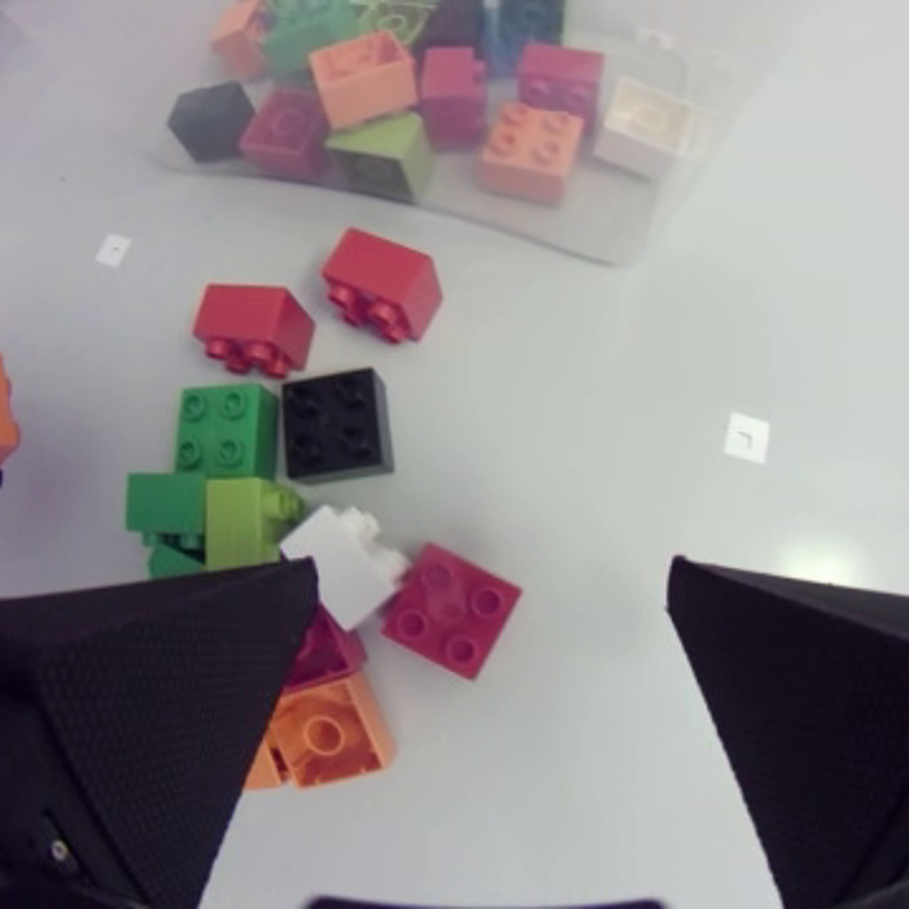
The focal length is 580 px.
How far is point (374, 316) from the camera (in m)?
0.177
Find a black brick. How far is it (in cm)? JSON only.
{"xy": [337, 422], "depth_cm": 17.4}
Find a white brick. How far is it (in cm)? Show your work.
Position in the image: (342, 561)
Endpoints: (309, 513), (383, 606)
Apparent size = √((383 - 309)² + (606 - 513)²) = 119 px
True size ≈ 3.3 cm
Distance = focal length × true size / apparent size = 580 × 3.3 / 119 = 16.1 cm
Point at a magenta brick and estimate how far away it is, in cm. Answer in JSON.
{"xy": [450, 609], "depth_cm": 15.9}
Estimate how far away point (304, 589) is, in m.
0.097
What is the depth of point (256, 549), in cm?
15.4
